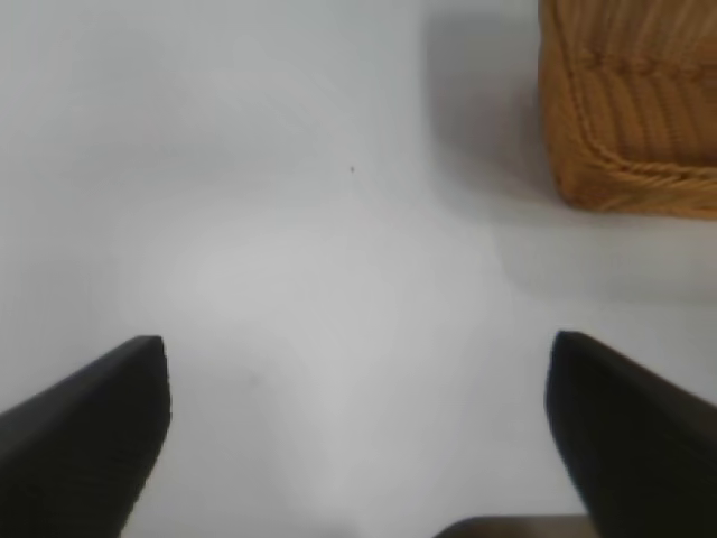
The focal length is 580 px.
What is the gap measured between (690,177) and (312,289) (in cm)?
23.6

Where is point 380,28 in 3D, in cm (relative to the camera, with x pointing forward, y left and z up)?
(48.7, -1.2, 18.9)

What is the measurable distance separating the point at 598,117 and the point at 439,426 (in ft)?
0.857

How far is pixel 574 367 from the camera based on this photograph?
10.6 cm

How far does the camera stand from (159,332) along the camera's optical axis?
1.183 ft

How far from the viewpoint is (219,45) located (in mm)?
464

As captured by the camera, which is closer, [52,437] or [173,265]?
[52,437]

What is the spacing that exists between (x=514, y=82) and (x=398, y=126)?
0.109 metres

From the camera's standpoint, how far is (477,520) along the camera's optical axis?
33.0cm

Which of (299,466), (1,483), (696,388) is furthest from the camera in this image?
(696,388)

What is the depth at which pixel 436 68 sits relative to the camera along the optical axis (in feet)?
1.552

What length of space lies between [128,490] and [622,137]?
42.6cm

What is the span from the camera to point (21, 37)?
44.9cm

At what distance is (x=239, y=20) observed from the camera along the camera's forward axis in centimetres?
47.7

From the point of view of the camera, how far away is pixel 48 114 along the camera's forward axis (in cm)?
42.1

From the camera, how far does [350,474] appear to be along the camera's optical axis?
33.3 cm

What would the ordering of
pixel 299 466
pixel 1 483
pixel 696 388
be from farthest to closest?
pixel 696 388
pixel 299 466
pixel 1 483

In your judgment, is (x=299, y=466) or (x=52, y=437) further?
(x=299, y=466)

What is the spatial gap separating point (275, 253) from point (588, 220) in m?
0.227

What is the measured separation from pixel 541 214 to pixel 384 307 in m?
0.139

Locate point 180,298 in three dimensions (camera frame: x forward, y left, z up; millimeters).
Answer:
(370, 118, -29)

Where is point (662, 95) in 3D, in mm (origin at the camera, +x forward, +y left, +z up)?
(456, -232, 123)
